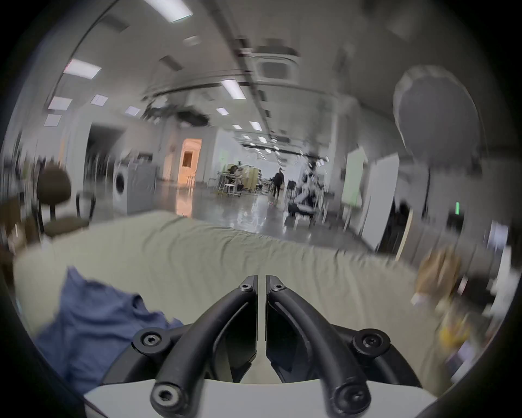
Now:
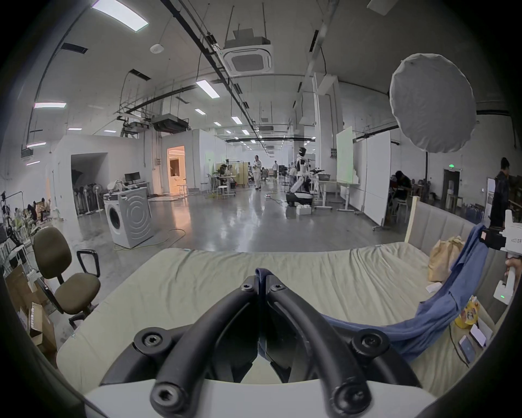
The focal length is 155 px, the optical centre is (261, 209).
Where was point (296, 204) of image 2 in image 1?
[296, 214]
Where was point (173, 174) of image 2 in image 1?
[184, 164]
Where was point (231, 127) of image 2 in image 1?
[249, 132]
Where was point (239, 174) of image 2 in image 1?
[248, 179]
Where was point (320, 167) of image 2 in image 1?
[328, 186]
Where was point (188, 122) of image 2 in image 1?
[209, 118]
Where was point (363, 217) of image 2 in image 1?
[360, 242]
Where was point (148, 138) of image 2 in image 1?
[168, 125]
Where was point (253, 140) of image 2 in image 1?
[268, 150]
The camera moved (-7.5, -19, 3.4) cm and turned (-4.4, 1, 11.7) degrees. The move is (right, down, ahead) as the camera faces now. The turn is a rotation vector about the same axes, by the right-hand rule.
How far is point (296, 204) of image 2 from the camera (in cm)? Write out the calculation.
Same point in image 1: (296, 214)
Lens distortion: small
With the camera's turn undone = (296, 214) rotated by (4.4, -1, -11.7) degrees = (292, 195)
Parallax in y = 195 - 204 = -9 px, too small to triangulate
Depth ≈ 374.0 cm
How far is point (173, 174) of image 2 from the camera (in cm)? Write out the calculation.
Same point in image 1: (184, 164)
Lens distortion: too large to triangulate
Depth ≈ 651.3 cm
